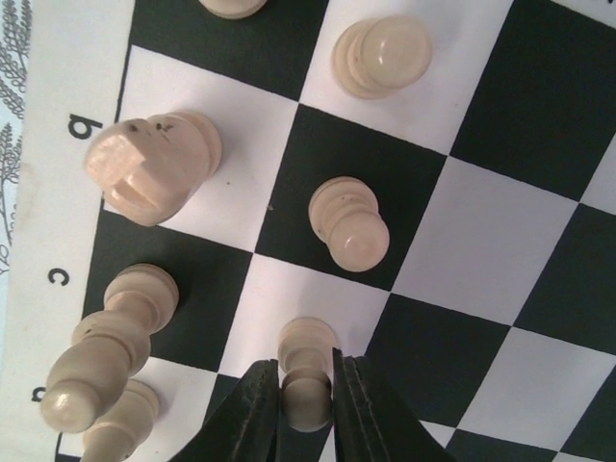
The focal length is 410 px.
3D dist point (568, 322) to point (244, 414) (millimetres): 97
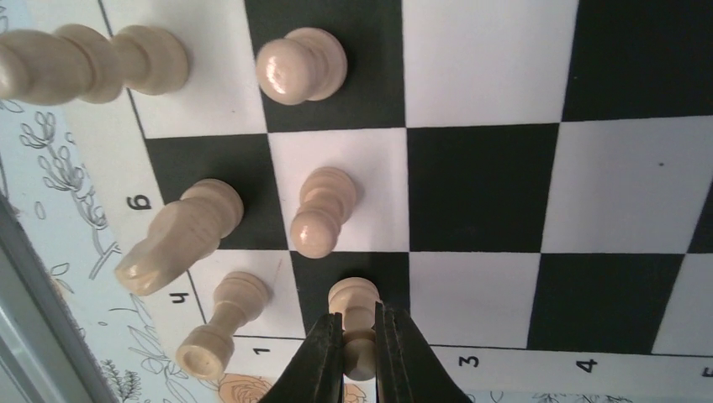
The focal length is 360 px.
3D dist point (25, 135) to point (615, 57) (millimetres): 162
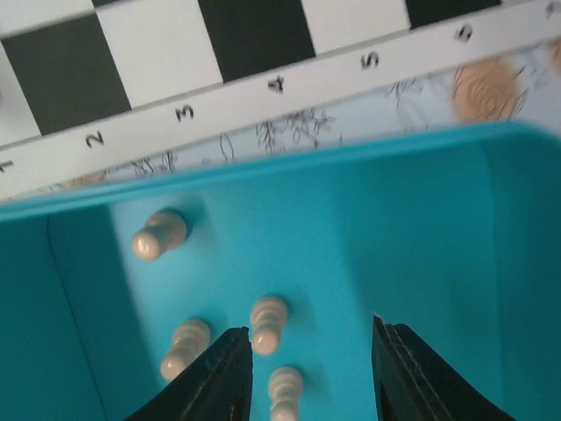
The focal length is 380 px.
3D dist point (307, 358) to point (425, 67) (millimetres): 132
